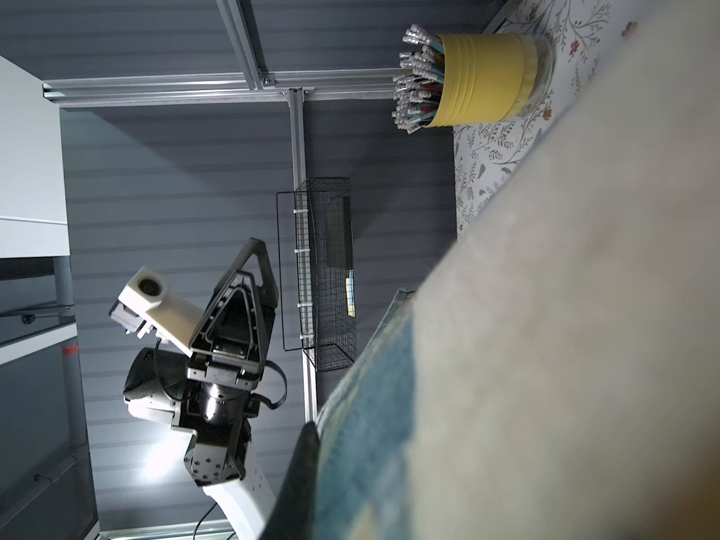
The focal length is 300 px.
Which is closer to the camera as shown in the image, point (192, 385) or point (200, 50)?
point (192, 385)

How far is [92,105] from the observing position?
0.629 meters

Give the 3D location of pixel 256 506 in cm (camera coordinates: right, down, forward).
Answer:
(-13.8, 29.1, 39.2)

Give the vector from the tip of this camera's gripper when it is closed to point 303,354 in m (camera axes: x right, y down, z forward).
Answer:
(-0.135, 0.146, 0.650)

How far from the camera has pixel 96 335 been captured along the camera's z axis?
665mm

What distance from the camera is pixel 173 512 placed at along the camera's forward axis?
71.9 cm

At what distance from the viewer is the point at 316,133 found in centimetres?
72.1

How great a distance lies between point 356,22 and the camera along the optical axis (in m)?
0.547

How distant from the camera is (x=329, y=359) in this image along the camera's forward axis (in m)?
0.765

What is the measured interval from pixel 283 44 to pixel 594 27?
19.31 inches

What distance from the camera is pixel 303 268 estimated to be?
0.730 m

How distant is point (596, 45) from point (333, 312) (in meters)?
0.613

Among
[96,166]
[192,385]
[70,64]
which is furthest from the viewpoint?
[96,166]

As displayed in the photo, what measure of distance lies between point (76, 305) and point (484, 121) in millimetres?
923

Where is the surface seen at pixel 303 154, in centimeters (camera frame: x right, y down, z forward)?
(-13.6, -25.7, 70.7)

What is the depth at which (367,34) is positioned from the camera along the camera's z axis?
582mm

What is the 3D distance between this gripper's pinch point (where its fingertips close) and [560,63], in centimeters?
51.9

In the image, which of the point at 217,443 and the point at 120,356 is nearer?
the point at 217,443

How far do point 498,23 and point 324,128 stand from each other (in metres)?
0.381

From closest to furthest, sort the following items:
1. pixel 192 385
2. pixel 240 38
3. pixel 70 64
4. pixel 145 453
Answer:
pixel 192 385 < pixel 240 38 < pixel 70 64 < pixel 145 453

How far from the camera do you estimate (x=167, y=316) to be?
10.35 inches

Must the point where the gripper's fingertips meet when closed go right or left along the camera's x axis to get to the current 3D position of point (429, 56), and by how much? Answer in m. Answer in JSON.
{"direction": "right", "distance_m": 0.101}

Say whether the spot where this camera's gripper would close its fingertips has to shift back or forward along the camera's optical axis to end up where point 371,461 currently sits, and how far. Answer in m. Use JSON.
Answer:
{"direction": "back", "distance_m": 0.028}

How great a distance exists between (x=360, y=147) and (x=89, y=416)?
89.3cm

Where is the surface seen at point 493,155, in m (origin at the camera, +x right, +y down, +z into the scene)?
(0.239, -0.194, 0.574)

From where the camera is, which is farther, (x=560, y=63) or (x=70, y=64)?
(x=70, y=64)

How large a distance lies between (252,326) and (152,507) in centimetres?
80.4
